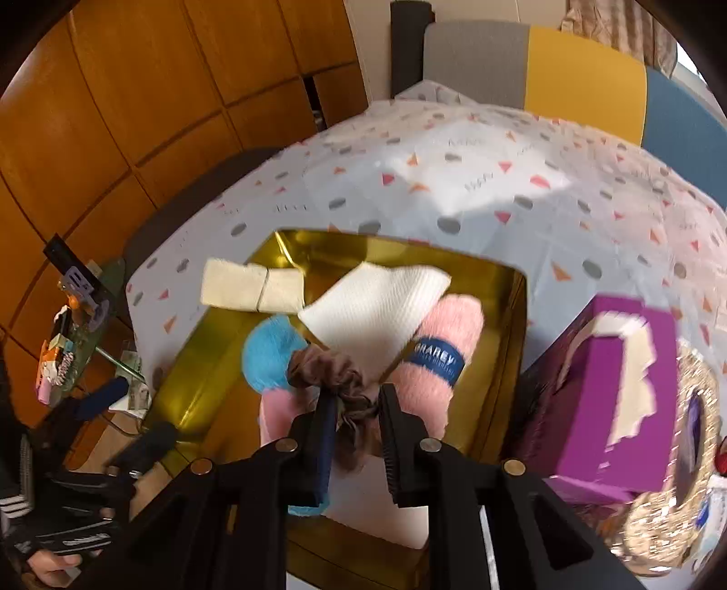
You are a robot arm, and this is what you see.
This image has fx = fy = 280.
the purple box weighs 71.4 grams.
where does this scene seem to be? on a bed in a bedroom
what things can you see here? gold tray, rolled cloths, brown scrunched fabric, purple box, patterned sheet, black gripper
Of the two, the surface at (x=335, y=193) and the gold tray seen at (x=200, y=358), which is closest to the camera? Answer in a sentence. The gold tray seen at (x=200, y=358) is in front.
What distance is the surface at (x=451, y=420) from the camera at? A rough figure will do. Answer in a sentence. The surface at (x=451, y=420) sits about 8 in away.
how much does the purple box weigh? the purple box weighs 71.4 grams.
Tell me if the point seen at (x=268, y=358) is nearer to the camera than 3.8 in. (yes/no) No.
Need the closer of the surface at (x=512, y=297) and the rolled pink towel seen at (x=447, y=345) to the camera. Tell me briefly. Looks like the rolled pink towel seen at (x=447, y=345).
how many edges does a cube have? a cube has 12 edges.
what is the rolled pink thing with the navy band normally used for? drying off
